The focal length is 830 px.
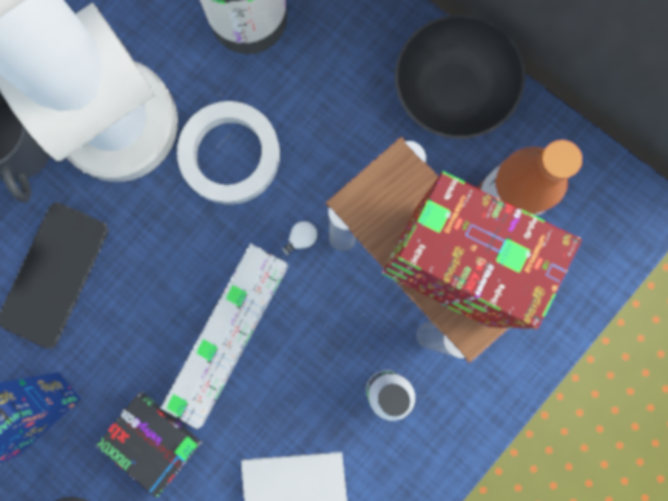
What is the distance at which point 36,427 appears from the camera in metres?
0.817

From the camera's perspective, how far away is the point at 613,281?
904mm

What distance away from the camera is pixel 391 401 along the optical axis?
78.5cm

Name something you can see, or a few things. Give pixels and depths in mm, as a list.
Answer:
- box (148, 444): 858 mm

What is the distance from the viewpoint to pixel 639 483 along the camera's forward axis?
5.811 ft

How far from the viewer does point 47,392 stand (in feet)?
2.661

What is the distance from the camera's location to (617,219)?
0.910 metres

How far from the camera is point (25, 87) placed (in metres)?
0.644

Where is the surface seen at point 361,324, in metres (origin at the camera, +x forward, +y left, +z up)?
(0.898, -0.028, -0.079)

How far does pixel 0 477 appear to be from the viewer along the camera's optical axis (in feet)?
2.889
